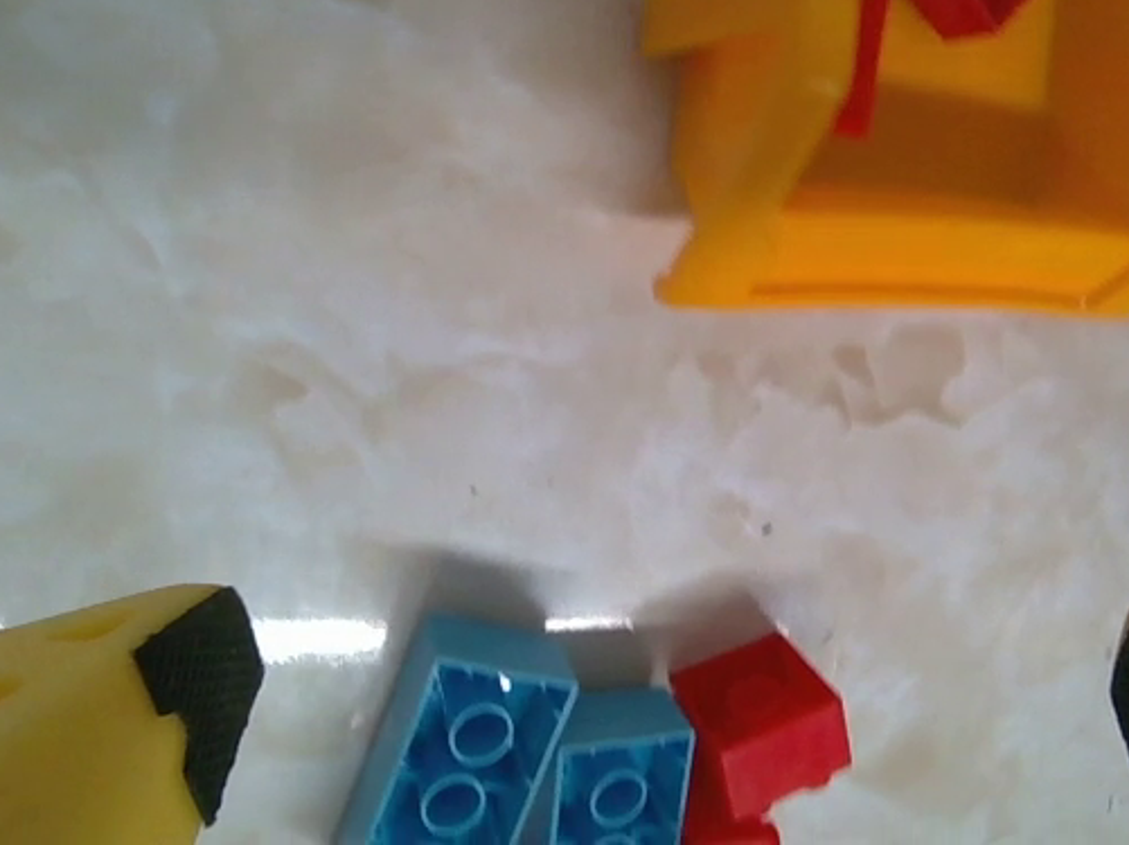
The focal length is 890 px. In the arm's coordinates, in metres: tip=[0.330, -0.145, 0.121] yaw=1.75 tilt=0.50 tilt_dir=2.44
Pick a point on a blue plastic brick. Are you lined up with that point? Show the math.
Blue plastic brick: pixel (481, 699)
Spot straight below the gripper: (488, 400)
Offset right in the image ~ -0.007 m
Offset up in the image ~ -0.057 m
Image right, in the arm's axes = (cos(yaw), sin(yaw)) = (cos(1.75), sin(1.75)) = (-0.178, 0.984)
Image up, in the arm's axes = (-sin(yaw), cos(yaw)) = (-0.984, -0.178)
Move = offset right * image right + offset up * image up = -0.007 * (-0.178, 0.984) + (-0.057) * (-0.984, -0.178) = (0.057, 0.003) m
Goal = tip + move = (0.330, -0.145) + (0.057, 0.003) = (0.387, -0.142) m
Length of the move = sqrt(0.057**2 + 0.003**2) = 0.057 m
Lined up (within 0.02 m)? 0.057 >= 0.02, so no
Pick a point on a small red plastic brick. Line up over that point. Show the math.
Small red plastic brick: pixel (771, 737)
Spot straight below the gripper: (488, 400)
Offset right in the image ~ 0.055 m
Offset up in the image ~ -0.074 m
Image right, in the arm's axes = (cos(yaw), sin(yaw)) = (cos(1.75), sin(1.75)) = (-0.178, 0.984)
Image up, in the arm's axes = (-sin(yaw), cos(yaw)) = (-0.984, -0.178)
Move = offset right * image right + offset up * image up = 0.055 * (-0.178, 0.984) + (-0.074) * (-0.984, -0.178) = (0.063, 0.067) m
Goal = tip + move = (0.330, -0.145) + (0.063, 0.067) = (0.393, -0.078) m
Length of the move = sqrt(0.063**2 + 0.067**2) = 0.092 m
Already lined up (within 0.02 m)? 0.092 >= 0.02, so no
